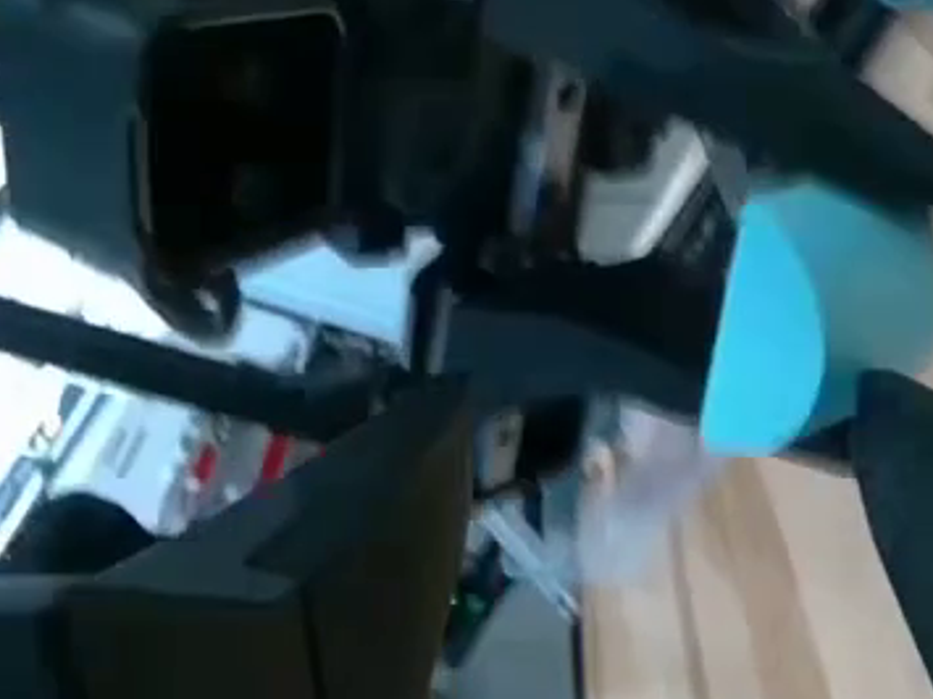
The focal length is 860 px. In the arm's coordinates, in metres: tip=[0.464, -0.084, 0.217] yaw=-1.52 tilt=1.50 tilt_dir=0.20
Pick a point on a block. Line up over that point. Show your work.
Block: pixel (821, 319)
Where the gripper would land: (772, 452)
Gap right in the image ≈ 0.018 m
Gap up in the image ≈ 0.004 m
Image right, in the arm's axes = (cos(yaw), sin(yaw)) = (cos(-1.52), sin(-1.52)) = (0.051, -0.999)
Image up, in the arm's axes = (-sin(yaw), cos(yaw)) = (0.999, 0.051)
Move = gap right · image right + gap up · image up = 0.018 · (0.051, -0.999) + 0.004 · (0.999, 0.051) = (0.005, -0.018) m
Goal = tip + move = (0.464, -0.084) + (0.005, -0.018) = (0.469, -0.102) m
Distance to move = √(0.005² + (-0.018)²) = 0.019 m
Lined up to begin with (within 0.02 m)? 0.019 < 0.02, so yes
